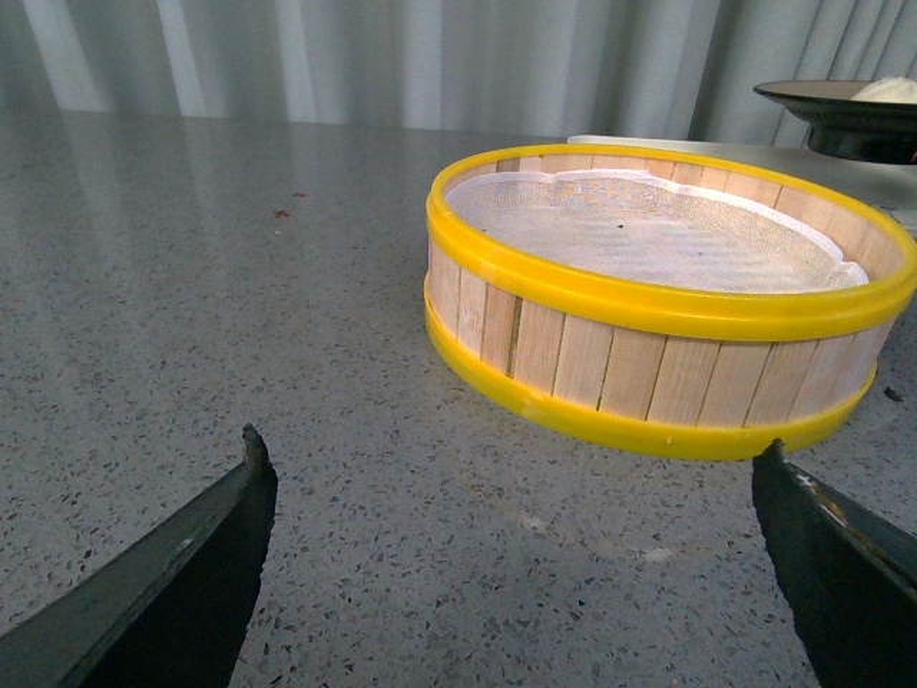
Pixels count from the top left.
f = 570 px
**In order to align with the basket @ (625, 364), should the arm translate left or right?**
Easy: right.

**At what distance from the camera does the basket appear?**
Maybe 0.201 m.

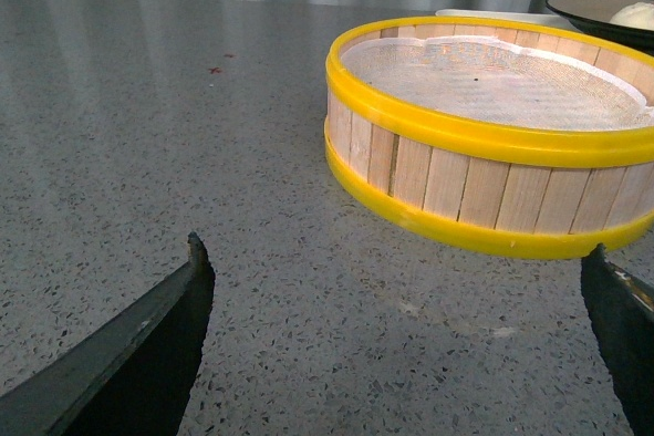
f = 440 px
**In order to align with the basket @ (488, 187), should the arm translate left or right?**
Easy: right.

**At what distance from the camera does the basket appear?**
Maybe 0.200 m.

